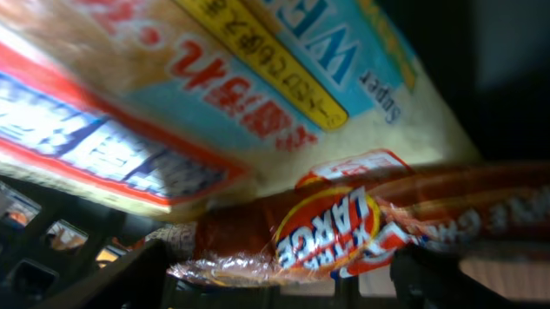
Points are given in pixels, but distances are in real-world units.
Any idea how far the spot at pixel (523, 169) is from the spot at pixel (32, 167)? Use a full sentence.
The Euclidean distance from the spot at pixel (523, 169) to the spot at pixel (32, 167) measures 11.7 centimetres.
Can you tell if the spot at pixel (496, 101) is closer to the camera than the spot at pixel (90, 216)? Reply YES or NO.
YES
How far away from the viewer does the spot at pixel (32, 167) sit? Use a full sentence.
From the lens, the spot at pixel (32, 167) is about 7.2 centimetres away.
